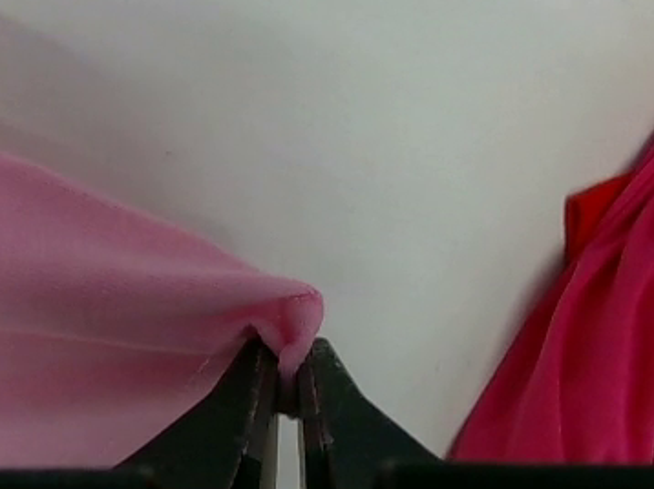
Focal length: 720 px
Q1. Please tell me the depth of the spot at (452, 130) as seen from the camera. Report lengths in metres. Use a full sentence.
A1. The spot at (452, 130) lies at roughly 0.200 meters from the camera.

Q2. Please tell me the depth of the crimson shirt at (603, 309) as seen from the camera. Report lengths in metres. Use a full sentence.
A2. The crimson shirt at (603, 309) lies at roughly 0.215 meters from the camera.

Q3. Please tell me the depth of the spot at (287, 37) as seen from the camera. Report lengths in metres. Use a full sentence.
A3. The spot at (287, 37) lies at roughly 0.165 meters from the camera.

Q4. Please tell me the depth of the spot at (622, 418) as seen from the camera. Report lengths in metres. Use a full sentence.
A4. The spot at (622, 418) lies at roughly 0.208 meters from the camera.

